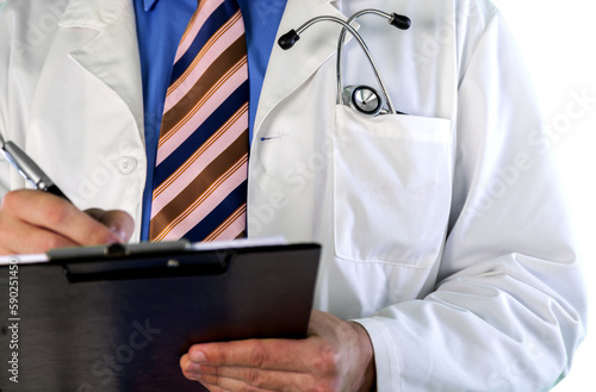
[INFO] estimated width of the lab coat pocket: 0.12 metres
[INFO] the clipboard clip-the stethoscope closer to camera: the clipboard clip
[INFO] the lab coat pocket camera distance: 1.03 metres
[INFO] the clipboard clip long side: 0.13 metres
